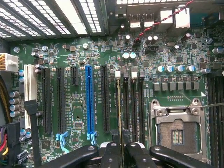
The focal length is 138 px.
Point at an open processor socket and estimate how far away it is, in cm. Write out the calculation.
Location: (176, 131)
Endpoints: (150, 132), (205, 130)
Apparent size = sqrt((205 - 150)^2 + (132 - 130)^2) = 55 px
Actual size ≈ 7.4 cm
Depth = focal length * actual size / apparent size = 138 * 7.4 / 55 = 18.6 cm
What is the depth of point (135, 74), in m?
0.171
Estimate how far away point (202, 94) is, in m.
0.186
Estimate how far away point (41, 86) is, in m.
0.194
